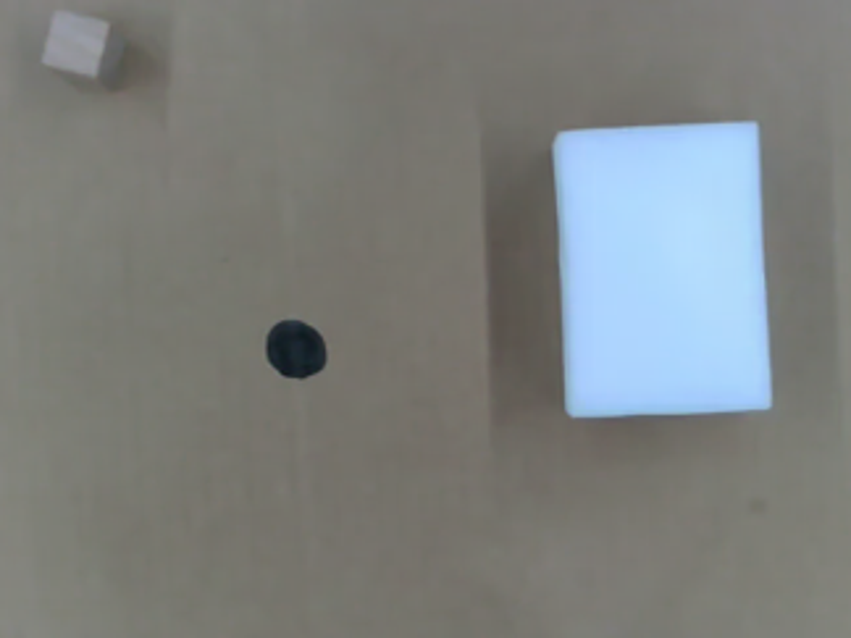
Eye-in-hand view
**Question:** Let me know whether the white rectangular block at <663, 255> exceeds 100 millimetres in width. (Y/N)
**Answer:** N

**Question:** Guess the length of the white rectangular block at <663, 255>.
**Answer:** 99 millimetres

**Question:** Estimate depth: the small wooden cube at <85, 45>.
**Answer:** 419 millimetres

